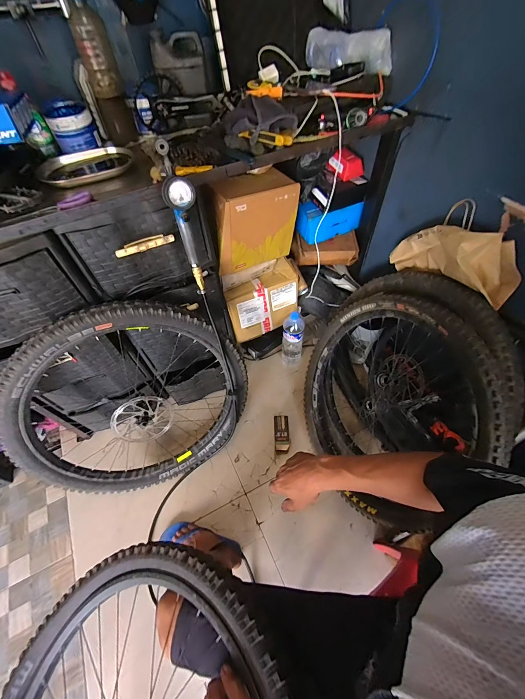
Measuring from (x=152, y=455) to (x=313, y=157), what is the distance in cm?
114.5

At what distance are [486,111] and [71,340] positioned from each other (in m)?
1.06

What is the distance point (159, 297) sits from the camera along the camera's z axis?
0.81 m

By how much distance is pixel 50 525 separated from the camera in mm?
1029

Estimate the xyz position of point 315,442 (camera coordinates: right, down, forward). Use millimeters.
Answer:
(201, 354, 1115)

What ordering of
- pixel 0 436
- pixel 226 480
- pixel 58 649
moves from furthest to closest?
pixel 226 480 > pixel 0 436 > pixel 58 649

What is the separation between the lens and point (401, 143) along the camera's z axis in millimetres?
842

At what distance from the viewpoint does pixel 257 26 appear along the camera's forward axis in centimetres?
79.9

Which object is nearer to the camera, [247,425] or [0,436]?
[0,436]

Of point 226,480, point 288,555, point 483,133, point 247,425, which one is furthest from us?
point 247,425

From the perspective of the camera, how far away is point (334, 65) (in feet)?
2.64

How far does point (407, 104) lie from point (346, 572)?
1.36 meters

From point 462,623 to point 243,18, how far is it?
1220 mm

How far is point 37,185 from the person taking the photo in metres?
0.64

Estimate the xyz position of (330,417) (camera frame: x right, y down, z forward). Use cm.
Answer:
(26.1, 26.3, 113.3)

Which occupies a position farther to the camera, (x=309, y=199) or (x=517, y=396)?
(x=309, y=199)

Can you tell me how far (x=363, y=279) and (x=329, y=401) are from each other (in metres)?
0.54

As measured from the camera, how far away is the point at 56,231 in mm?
627

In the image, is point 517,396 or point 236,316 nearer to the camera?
point 517,396

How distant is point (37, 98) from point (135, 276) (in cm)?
48.0

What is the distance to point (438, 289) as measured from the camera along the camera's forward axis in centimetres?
79.9

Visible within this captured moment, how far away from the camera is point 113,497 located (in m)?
1.05

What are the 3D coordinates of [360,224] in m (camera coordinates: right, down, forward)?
(0.366, -0.466, 1.098)
